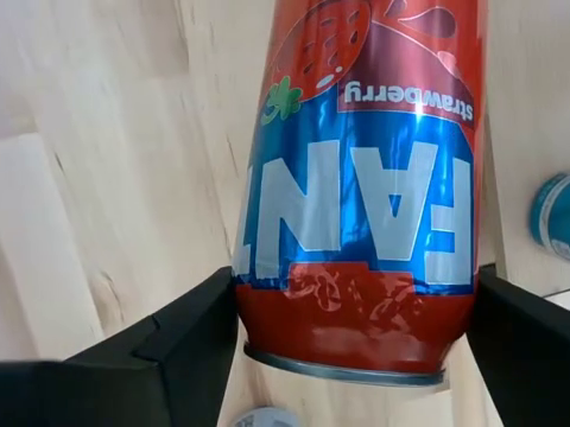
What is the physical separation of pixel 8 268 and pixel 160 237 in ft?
0.30

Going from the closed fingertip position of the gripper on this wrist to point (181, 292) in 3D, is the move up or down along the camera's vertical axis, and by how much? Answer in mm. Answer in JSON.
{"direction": "down", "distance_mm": 33}

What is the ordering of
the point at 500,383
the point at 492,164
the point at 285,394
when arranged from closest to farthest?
the point at 500,383 < the point at 492,164 < the point at 285,394

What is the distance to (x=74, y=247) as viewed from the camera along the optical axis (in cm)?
25.1

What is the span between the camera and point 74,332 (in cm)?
26.2

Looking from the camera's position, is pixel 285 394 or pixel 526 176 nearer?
pixel 526 176

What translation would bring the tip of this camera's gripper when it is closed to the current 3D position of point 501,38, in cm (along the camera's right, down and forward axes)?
(9.4, -11.3, 8.6)

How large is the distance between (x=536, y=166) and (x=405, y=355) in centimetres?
18.5

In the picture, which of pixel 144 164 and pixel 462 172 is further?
pixel 144 164

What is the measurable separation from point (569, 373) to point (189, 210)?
22.1cm

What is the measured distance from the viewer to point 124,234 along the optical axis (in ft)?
0.82

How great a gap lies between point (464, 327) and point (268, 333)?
0.05 meters

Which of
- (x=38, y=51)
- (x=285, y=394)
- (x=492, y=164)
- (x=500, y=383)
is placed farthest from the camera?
(x=285, y=394)

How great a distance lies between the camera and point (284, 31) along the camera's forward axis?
102 mm

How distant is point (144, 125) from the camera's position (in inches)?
9.43

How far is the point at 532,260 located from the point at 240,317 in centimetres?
20.3

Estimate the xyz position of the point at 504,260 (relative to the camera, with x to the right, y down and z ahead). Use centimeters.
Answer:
(13.3, 2.8, 22.0)

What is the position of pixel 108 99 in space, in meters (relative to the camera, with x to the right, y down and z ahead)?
(-0.103, -0.067, 0.236)

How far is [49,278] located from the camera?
0.25 m

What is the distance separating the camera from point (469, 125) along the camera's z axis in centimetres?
9.0

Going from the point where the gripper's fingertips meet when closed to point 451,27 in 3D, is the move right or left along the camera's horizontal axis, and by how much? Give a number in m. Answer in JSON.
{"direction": "right", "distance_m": 0.019}

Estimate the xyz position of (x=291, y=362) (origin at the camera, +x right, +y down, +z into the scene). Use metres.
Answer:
(0.002, 0.032, 0.082)

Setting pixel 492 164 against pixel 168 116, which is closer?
pixel 492 164

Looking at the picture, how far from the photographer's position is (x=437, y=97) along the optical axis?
0.09m

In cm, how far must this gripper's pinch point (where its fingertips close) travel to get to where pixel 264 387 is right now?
20.3

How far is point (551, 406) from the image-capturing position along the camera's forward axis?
0.06 metres

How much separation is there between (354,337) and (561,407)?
38 mm
